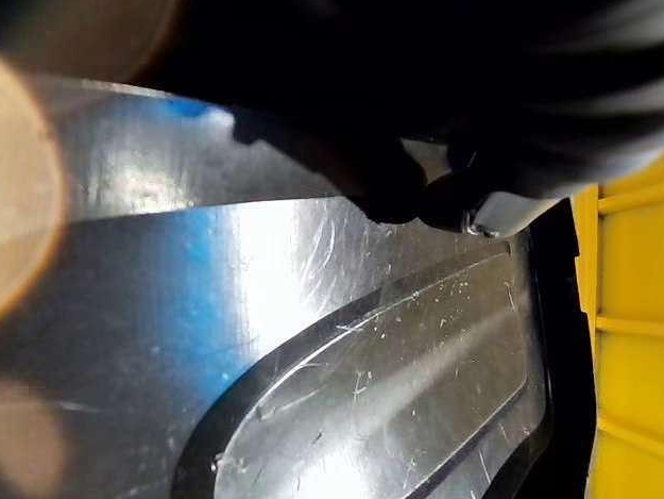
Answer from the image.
Ranking the point at (341, 254) and the point at (180, 478) by distance from the camera, which comes out farther? The point at (341, 254)
Calculate the distance from the point at (341, 254) to the point at (303, 260). 0.014 metres
In this picture, how far from the camera is the point at (303, 260)? 0.084 metres
How much distance lies between the point at (268, 205) and the point at (169, 116), point to point? 0.026 metres
What distance separates the point at (312, 389) from the camera? 0.084 metres
